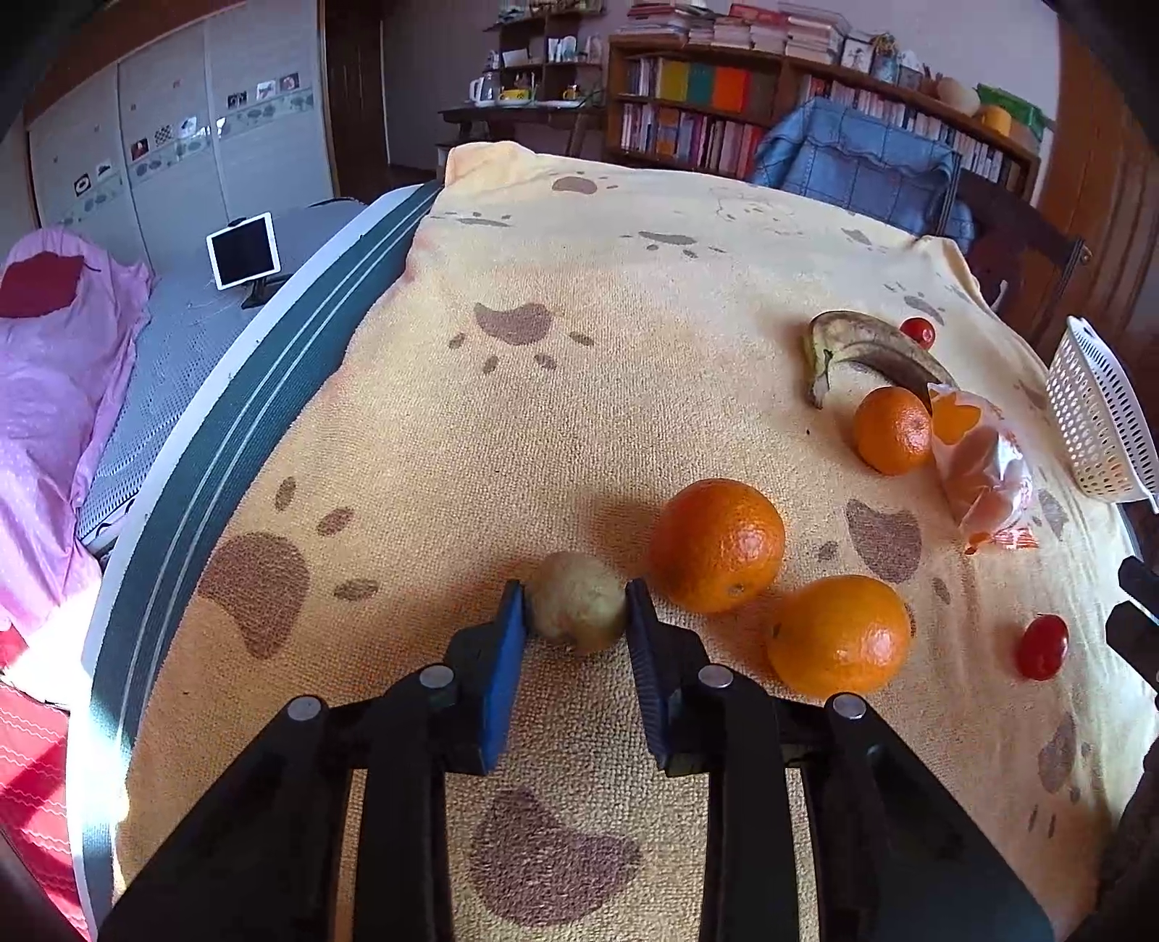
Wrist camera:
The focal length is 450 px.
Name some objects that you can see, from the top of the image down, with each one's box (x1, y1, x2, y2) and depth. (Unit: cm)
- wooden chair: [564, 109, 599, 158]; 143.4 cm
- white tablet: [206, 212, 280, 290]; 80.0 cm
- brown banana: [805, 310, 957, 410]; 20.5 cm
- red cherry tomato: [900, 317, 936, 350]; 23.0 cm
- orange fruit: [853, 386, 932, 476]; 15.2 cm
- orange fruit: [649, 479, 785, 614]; 10.9 cm
- orange fruit: [766, 575, 911, 699]; 9.5 cm

